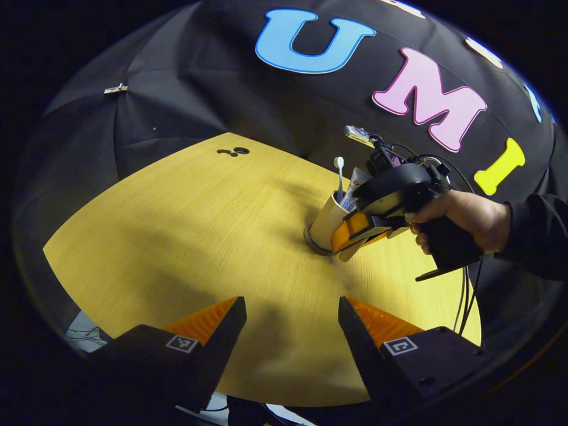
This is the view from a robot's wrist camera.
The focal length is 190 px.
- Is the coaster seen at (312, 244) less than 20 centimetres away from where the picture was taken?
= no
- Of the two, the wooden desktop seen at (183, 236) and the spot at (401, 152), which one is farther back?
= spot at (401, 152)
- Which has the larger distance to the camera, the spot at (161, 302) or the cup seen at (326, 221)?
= cup seen at (326, 221)
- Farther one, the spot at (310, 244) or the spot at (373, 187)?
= spot at (310, 244)
